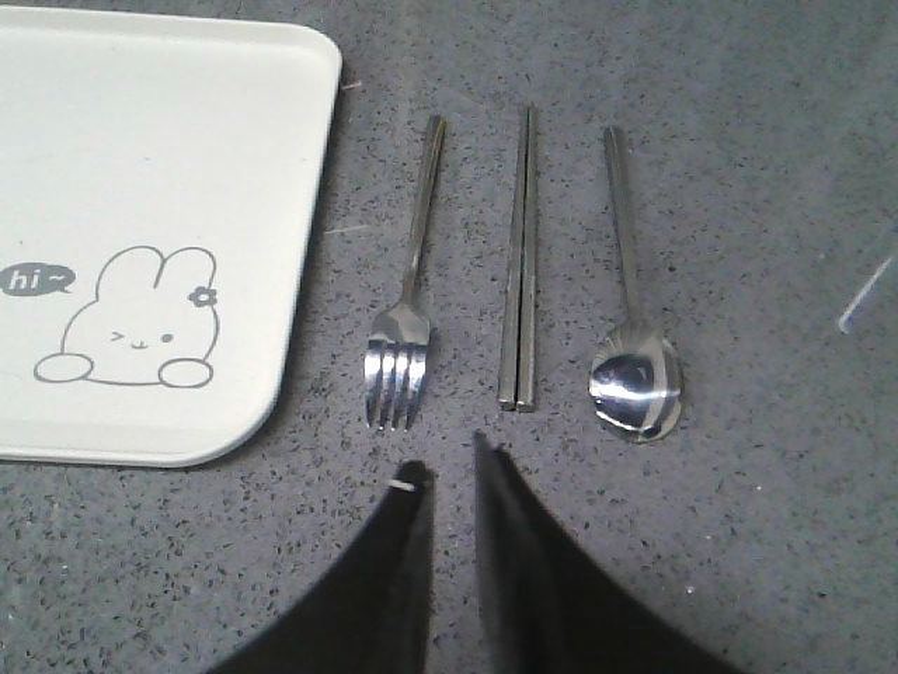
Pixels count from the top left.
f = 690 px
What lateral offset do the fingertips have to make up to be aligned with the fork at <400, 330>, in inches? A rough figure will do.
That's 1in left.
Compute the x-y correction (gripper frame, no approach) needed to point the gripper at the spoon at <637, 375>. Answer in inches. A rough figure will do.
Move 3in right and 2in down.
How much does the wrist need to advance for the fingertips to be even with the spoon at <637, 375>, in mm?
153mm from the fingertips.
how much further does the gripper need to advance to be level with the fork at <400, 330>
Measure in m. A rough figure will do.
Approx. 0.17m.
